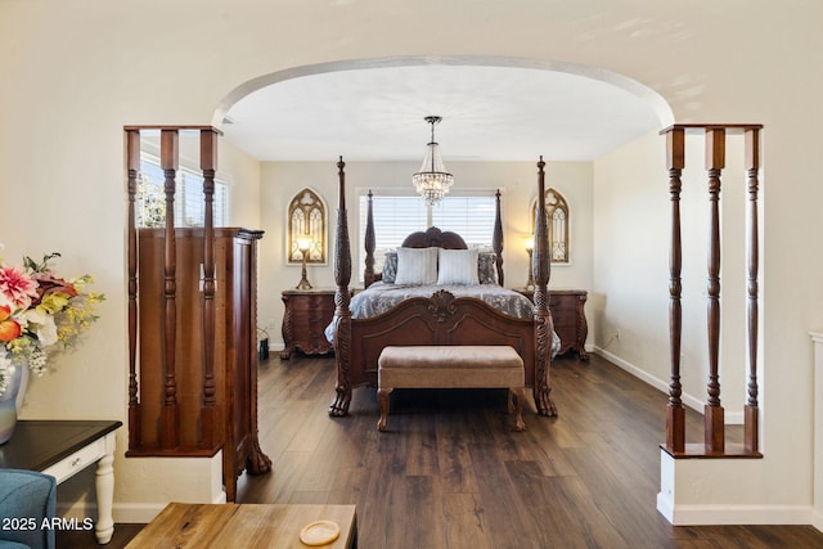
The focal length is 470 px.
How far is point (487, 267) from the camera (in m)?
5.625
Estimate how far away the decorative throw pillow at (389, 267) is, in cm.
563.7
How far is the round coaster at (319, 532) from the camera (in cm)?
138.1
